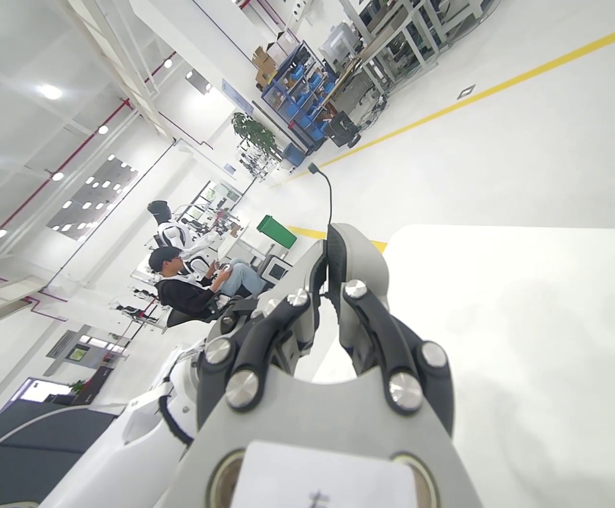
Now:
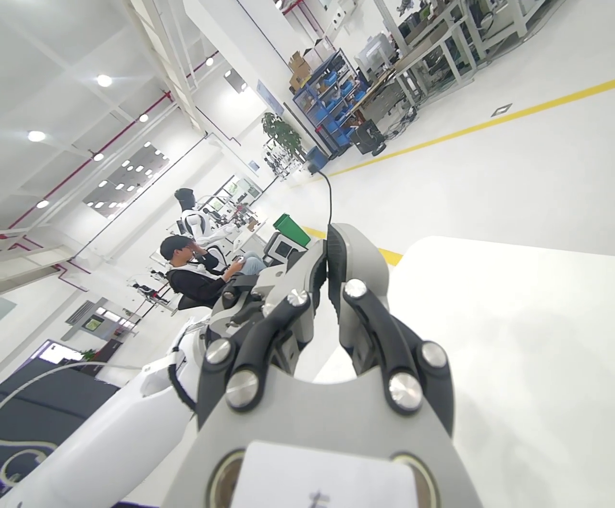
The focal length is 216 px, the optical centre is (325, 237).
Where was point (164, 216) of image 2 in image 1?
[140, 231]
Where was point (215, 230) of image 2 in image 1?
[196, 240]
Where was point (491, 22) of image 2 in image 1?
[448, 5]
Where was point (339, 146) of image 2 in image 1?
[315, 141]
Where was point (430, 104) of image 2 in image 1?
[399, 91]
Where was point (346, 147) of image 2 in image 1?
[322, 141]
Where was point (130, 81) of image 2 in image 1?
[83, 91]
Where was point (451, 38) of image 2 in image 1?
[412, 23]
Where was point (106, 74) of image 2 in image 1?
[54, 85]
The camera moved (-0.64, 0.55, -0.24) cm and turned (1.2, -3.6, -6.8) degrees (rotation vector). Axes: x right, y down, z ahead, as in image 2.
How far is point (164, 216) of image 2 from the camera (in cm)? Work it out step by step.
In image 1: (140, 231)
Lens distortion: small
Without the rotation = (140, 231) rotated by (-1.2, 3.6, 6.8) degrees = (164, 216)
Shift in x = 164 − 164 = 0 px, too small to triangulate
Estimated depth ≈ 610.9 cm
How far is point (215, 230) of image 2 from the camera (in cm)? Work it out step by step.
In image 1: (196, 240)
Lens distortion: small
Without the rotation = (196, 240) rotated by (-1.2, 3.6, 6.8) degrees = (214, 230)
Shift in x = 214 − 215 = -1 px, too small to triangulate
Estimated depth ≈ 257.2 cm
